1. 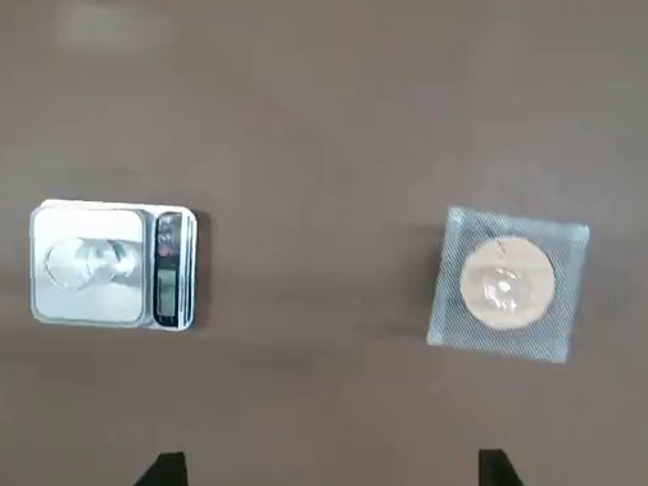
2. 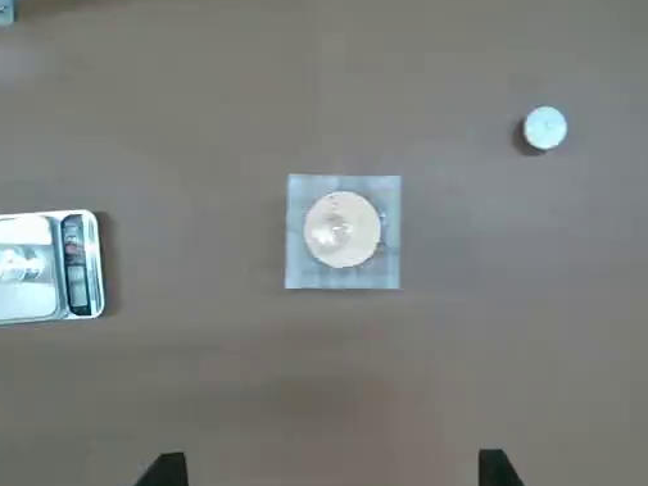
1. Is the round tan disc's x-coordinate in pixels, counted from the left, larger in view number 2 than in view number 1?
No
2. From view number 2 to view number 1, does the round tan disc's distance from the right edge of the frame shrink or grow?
Shrink
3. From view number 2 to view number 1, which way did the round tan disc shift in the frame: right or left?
Right
